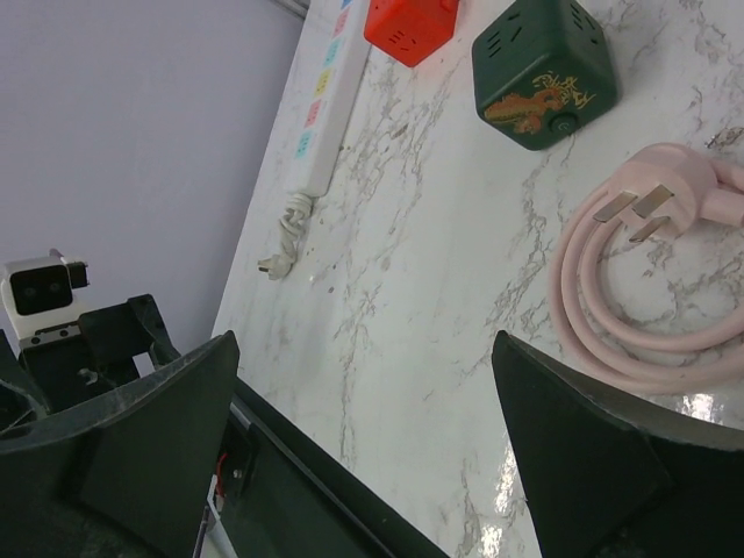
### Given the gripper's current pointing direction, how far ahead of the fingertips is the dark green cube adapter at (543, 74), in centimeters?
Approximately 14.0 centimeters.

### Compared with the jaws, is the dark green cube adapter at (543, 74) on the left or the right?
Right.

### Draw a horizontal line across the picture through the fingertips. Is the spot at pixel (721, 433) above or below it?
Below.

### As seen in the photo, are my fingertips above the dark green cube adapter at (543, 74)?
No.

